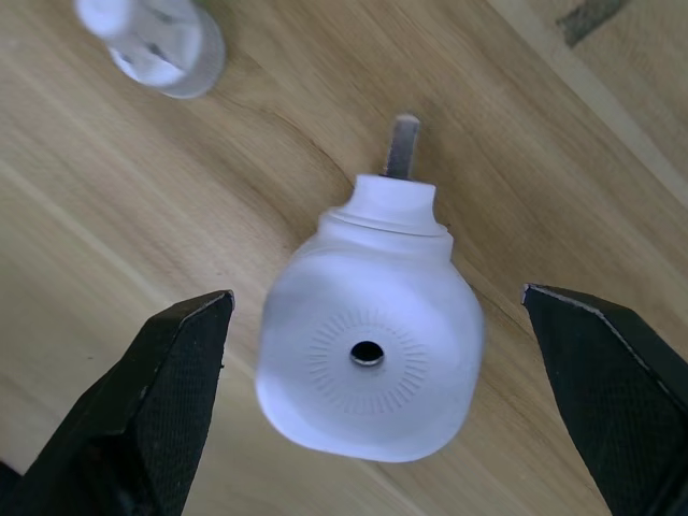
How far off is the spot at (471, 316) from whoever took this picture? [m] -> 0.092
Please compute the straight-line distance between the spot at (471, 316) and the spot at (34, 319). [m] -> 0.141
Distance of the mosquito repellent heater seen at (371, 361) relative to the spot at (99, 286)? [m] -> 0.098
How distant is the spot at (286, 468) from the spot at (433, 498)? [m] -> 0.055
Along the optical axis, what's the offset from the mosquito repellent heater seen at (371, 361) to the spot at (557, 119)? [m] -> 0.025
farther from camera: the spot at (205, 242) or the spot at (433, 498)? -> spot at (433, 498)
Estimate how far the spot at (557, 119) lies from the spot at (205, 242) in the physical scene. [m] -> 0.112
